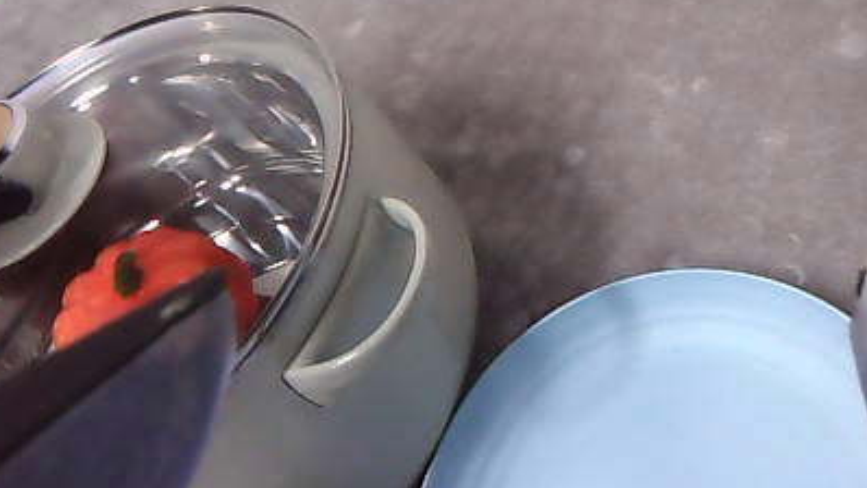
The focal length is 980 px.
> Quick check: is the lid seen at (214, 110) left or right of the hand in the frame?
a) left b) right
a)
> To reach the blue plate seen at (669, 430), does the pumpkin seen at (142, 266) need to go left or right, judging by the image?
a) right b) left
a)
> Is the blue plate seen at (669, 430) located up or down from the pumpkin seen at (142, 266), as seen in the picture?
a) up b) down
b)
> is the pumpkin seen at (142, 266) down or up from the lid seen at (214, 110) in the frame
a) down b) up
a)
